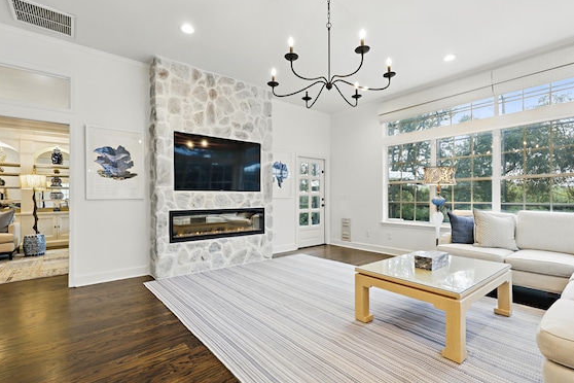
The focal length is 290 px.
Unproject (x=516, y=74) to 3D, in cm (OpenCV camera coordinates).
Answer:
(308, -156, 382)

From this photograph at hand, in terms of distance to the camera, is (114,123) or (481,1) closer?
(481,1)

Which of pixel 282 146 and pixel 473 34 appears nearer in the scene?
pixel 473 34

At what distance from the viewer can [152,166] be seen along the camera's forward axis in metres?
4.10

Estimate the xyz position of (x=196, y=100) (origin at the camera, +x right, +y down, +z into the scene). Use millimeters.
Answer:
(-1331, -1352, 4353)

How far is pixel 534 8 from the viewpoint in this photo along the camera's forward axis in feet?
9.31

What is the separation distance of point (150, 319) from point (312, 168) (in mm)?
4431

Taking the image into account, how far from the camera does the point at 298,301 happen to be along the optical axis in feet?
9.96

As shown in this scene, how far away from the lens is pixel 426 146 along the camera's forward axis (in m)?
5.03

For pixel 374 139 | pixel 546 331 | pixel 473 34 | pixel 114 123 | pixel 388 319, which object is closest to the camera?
pixel 546 331

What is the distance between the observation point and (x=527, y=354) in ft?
6.41

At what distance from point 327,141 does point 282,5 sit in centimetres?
389

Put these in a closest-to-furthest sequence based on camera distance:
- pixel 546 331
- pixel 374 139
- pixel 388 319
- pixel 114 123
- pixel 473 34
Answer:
1. pixel 546 331
2. pixel 388 319
3. pixel 473 34
4. pixel 114 123
5. pixel 374 139

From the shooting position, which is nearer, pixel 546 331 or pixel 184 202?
pixel 546 331

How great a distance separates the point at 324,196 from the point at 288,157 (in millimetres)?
1336

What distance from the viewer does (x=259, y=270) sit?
169 inches

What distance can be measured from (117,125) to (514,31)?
501cm

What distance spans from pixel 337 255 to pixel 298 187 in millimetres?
1601

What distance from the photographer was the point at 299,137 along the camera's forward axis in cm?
604

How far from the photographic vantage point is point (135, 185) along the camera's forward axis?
409 centimetres

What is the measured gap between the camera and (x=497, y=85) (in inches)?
157

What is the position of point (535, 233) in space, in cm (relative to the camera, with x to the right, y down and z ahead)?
(294, 49, 338)

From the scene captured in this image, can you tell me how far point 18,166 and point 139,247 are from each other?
183 inches
